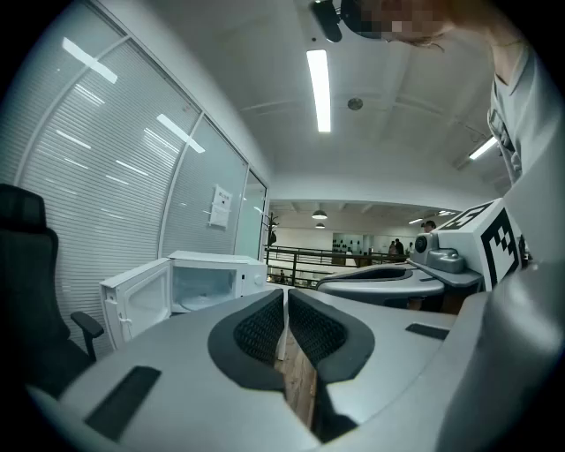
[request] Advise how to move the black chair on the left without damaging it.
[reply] Push it gently by the backrest
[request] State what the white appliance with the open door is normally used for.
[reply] Heating food
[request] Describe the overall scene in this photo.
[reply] The view is a wide fisheye shot of a bright indoor space, with gray and black gripper jaws in the foreground. A white microwave stands open on the left near a black office chair and a glass partition with blinds. A person leans in at the upper right, and a railing and more people are visible in the background.
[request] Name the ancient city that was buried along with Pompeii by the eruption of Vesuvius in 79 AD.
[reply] Herculaneum
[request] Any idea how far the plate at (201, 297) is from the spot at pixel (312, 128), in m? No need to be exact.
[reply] 3.1 meters.
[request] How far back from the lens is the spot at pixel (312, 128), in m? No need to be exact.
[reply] 2.3 meters.
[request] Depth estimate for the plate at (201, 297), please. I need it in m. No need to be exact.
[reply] 0.6 meters.
